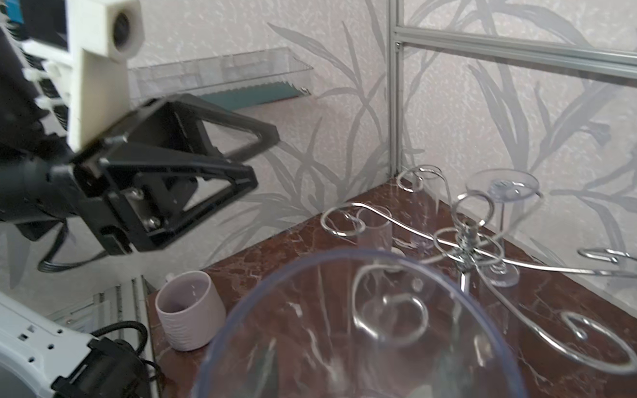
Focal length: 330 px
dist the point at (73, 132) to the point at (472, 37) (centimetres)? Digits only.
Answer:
69.2
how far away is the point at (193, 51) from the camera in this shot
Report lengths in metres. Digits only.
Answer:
0.646
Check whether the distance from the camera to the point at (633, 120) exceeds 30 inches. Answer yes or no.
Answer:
No.
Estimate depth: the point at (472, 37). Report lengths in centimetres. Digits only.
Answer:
63.3
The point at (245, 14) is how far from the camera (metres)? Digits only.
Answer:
0.656
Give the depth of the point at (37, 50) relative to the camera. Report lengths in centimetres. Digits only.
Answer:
18.4
